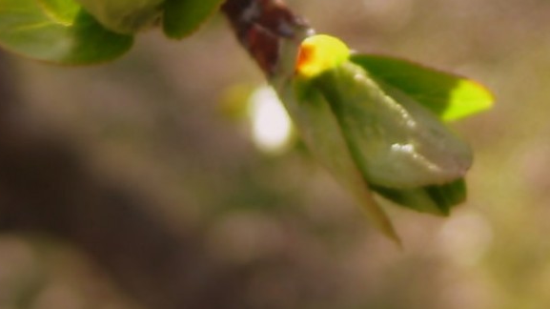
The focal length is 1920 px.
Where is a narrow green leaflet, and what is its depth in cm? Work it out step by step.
Position in the image: (382, 125)
Endpoints: (285, 59), (466, 187)
Size in the image = √((466 − 285)² + (187 − 59)²) = 222 px
True size ≈ 1.5 cm
Distance from the camera = focal length × true size / size in the image = 1920 × 1.5 / 222 = 13.0 cm
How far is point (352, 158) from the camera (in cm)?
12.6
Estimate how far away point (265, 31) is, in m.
0.130
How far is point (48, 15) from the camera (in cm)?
13.1
